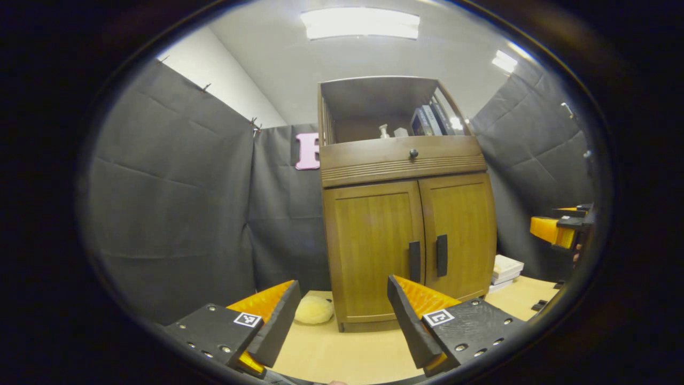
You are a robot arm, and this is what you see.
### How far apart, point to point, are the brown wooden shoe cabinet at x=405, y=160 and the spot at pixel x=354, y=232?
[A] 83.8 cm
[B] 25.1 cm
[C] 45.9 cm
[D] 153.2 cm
B

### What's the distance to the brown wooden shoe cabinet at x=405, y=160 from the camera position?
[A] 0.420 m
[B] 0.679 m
A

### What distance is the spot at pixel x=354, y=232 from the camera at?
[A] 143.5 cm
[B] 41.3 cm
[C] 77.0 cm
B

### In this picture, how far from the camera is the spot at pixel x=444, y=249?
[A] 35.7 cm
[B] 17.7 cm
A

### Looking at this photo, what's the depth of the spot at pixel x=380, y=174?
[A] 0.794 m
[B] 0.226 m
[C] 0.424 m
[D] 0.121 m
C

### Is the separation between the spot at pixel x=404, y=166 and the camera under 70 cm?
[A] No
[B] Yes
B

